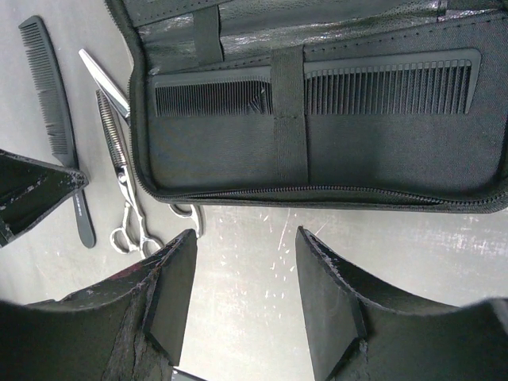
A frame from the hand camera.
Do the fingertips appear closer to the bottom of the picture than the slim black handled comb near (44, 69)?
Yes.
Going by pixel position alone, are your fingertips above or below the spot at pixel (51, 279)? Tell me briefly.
In the frame, the fingertips are above the spot at pixel (51, 279).
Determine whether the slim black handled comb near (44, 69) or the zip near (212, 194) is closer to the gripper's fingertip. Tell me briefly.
Go with the zip.
